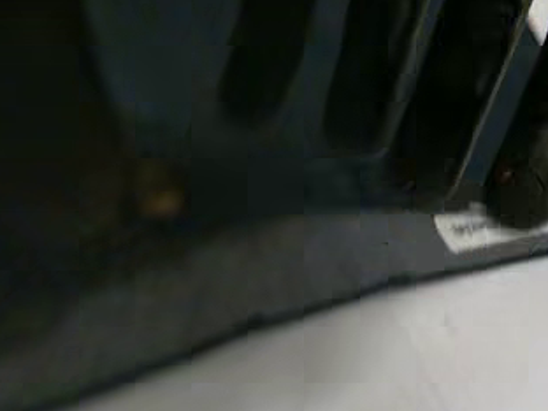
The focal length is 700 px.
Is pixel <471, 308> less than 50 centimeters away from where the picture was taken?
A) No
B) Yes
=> B)
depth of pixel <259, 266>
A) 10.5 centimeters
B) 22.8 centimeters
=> B)
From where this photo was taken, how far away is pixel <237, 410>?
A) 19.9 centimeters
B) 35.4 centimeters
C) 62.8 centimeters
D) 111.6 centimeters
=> A)
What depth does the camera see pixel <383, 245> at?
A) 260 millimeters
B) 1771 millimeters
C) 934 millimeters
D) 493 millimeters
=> A)
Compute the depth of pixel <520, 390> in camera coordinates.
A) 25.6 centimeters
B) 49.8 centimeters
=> A)
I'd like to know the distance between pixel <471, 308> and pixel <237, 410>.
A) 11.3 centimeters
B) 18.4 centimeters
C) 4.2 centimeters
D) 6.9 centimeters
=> A)
